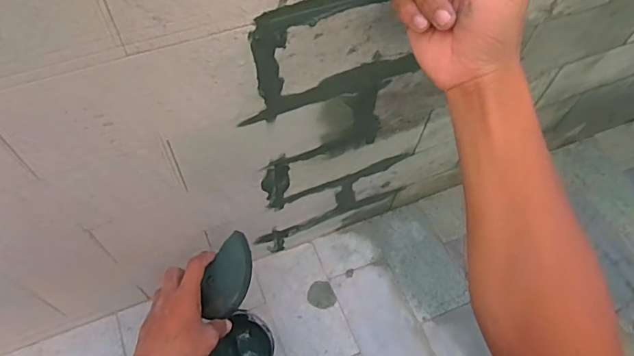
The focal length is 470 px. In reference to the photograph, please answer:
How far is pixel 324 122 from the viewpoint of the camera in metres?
0.495

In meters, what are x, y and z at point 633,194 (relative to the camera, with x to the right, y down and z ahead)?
(0.573, 0.029, 0.858)

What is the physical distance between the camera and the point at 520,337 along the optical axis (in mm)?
320

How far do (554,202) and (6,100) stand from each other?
0.368m

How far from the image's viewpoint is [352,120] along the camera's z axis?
511 millimetres

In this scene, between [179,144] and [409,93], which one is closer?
[179,144]

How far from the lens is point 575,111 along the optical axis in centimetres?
77.1

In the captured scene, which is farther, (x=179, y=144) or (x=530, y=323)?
(x=179, y=144)

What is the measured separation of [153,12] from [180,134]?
13.2cm

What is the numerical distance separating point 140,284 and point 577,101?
0.707 m

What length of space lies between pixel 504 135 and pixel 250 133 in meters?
0.236

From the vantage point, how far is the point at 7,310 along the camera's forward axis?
562 millimetres

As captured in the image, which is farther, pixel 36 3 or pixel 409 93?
pixel 409 93

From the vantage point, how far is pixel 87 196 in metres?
0.434

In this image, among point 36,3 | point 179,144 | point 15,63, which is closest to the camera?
point 36,3

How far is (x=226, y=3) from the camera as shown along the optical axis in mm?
323

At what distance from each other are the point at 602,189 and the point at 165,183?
76.6cm

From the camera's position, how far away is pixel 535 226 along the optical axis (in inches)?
12.25

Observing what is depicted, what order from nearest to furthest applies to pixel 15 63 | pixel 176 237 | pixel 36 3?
pixel 36 3 < pixel 15 63 < pixel 176 237

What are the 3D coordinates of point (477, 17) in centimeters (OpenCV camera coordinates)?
(9.9, -9.9, 29.3)

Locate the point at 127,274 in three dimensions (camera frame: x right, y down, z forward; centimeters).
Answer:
(-24.1, 12.2, 60.1)

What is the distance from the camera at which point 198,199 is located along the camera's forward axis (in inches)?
20.50

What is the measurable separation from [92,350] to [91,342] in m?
0.012
